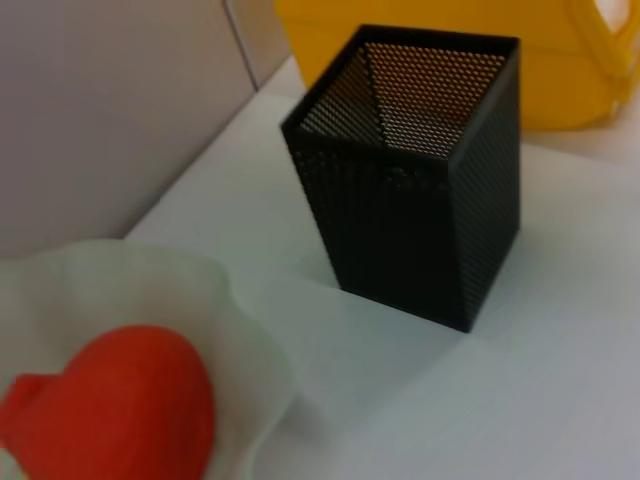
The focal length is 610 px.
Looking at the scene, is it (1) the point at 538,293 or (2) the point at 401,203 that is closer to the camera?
(2) the point at 401,203

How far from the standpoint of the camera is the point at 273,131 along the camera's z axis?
16.27 inches

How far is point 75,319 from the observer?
313 mm

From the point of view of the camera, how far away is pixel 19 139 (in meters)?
0.31

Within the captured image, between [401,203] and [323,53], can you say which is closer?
[401,203]

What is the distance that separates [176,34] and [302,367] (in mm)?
218

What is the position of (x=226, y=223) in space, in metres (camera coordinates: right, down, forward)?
(-0.052, -0.012, 0.367)

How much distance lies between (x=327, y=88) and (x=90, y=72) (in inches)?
5.97

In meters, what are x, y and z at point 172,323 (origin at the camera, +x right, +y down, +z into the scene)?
(-0.068, 0.039, 0.294)

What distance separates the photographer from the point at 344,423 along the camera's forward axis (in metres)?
0.27

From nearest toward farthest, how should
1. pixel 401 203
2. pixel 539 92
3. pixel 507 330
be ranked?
pixel 401 203, pixel 507 330, pixel 539 92

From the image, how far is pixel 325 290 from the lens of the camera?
1.042ft

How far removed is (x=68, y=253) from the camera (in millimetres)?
302

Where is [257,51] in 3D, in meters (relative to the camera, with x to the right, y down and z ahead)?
(-0.040, -0.137, 0.436)

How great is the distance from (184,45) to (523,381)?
0.28m

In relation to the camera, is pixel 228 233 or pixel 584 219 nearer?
pixel 584 219

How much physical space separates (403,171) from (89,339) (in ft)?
0.64

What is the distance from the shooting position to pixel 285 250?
1.122 feet

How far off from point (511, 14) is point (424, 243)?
13.0 centimetres

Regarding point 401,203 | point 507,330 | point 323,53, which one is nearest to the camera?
point 401,203

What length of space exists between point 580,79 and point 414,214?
136mm

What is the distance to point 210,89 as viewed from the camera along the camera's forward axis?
409 millimetres

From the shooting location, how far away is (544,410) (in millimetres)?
251
